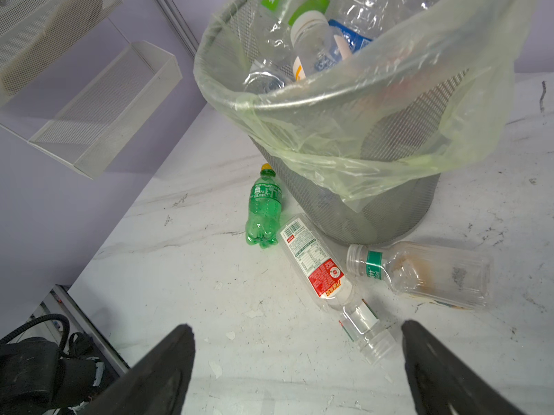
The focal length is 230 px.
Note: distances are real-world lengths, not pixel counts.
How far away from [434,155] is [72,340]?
0.673 metres

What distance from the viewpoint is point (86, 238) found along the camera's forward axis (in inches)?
26.07

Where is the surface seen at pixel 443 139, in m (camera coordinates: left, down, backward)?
(-0.113, -0.043, -0.148)

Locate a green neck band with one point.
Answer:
[374,264]

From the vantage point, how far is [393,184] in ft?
0.518

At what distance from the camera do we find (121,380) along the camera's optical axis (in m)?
0.071

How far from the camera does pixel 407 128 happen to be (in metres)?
0.139

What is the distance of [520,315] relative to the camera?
0.249 meters

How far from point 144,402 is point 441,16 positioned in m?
0.186

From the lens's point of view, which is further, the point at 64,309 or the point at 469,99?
the point at 64,309

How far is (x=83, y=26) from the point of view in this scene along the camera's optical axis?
461 millimetres

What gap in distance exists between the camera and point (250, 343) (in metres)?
0.365

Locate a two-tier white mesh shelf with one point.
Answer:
(73, 107)

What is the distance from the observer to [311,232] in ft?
1.113

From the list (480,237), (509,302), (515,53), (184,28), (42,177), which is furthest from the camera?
(184,28)

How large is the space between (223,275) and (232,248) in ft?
0.162

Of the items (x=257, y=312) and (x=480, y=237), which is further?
(x=257, y=312)

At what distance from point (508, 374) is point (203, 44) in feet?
1.480

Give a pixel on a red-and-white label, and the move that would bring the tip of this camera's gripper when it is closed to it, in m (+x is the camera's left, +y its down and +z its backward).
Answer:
(316, 264), offset (-0.048, 0.023, -0.217)

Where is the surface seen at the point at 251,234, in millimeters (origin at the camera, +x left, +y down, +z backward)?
(40, 41, -392)
